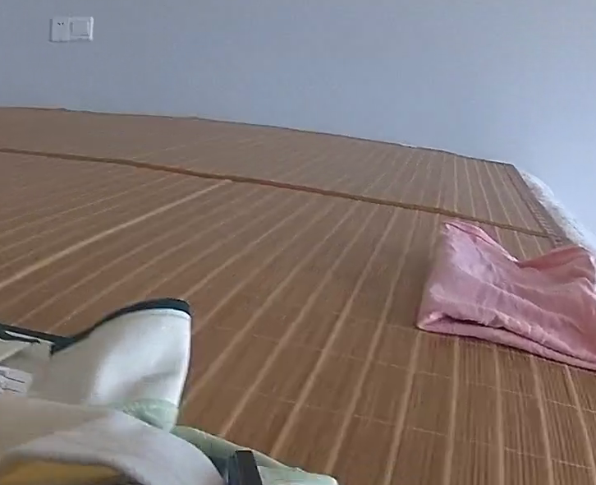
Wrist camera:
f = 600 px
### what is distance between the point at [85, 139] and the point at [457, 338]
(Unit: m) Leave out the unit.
0.998

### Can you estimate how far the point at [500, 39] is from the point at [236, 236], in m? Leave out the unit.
1.351

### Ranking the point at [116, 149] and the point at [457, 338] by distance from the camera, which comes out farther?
point at [116, 149]

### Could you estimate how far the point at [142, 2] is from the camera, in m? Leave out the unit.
1.862

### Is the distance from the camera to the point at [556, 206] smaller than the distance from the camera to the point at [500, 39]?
Yes

